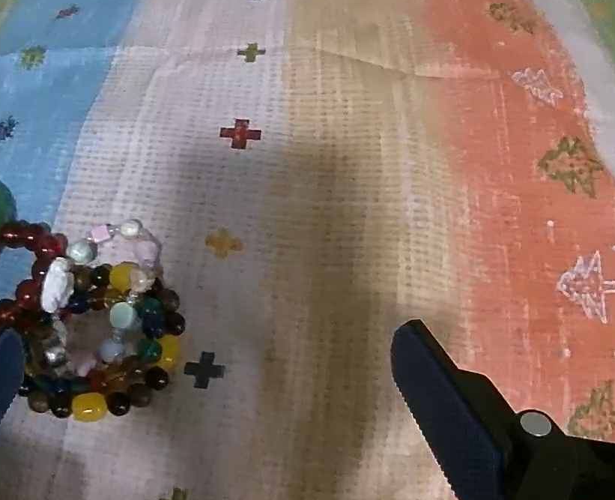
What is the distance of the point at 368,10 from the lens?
27.6cm

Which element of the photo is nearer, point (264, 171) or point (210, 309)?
point (210, 309)

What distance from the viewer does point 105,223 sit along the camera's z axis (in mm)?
197

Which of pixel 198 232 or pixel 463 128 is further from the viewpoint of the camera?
pixel 463 128

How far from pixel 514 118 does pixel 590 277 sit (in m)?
0.100

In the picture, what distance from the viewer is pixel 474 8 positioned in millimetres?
291

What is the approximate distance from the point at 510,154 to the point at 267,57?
14.8 cm

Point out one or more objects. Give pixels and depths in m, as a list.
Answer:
- striped cloth [366,75]: 0.245 m

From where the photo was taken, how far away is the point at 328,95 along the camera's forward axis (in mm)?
236

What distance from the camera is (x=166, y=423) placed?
0.534ft

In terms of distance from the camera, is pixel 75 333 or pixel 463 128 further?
pixel 463 128

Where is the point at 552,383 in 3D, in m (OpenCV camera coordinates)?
(0.116, 0.063, 0.186)

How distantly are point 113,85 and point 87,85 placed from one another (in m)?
0.017

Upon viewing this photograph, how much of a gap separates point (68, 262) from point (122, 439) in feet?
0.260

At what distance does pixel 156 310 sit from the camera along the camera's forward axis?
6.88 inches

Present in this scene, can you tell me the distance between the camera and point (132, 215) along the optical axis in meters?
0.199

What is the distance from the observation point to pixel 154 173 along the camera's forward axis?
0.688ft

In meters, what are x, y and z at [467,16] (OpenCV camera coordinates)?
(0.122, -0.160, 0.285)
